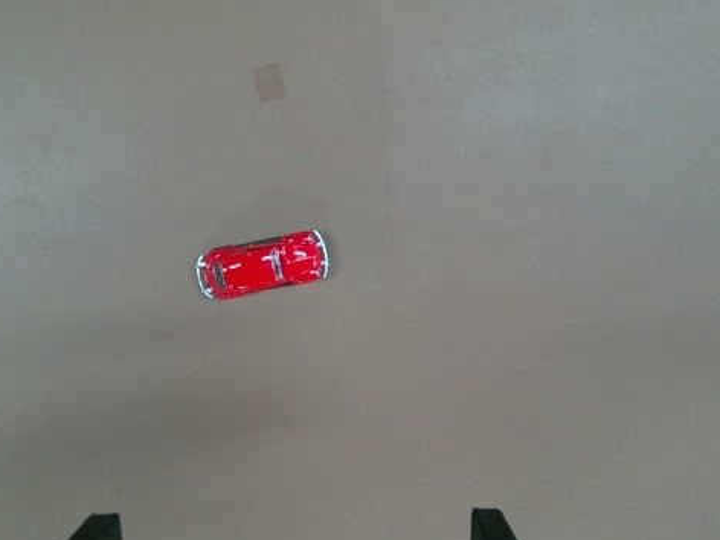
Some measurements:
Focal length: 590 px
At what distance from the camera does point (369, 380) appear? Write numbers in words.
fifty-five centimetres
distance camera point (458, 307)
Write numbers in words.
fifty-five centimetres
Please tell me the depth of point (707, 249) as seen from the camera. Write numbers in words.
fifty-five centimetres
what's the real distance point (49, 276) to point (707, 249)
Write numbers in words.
sixty centimetres
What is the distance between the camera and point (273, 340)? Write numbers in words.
fifty-five centimetres
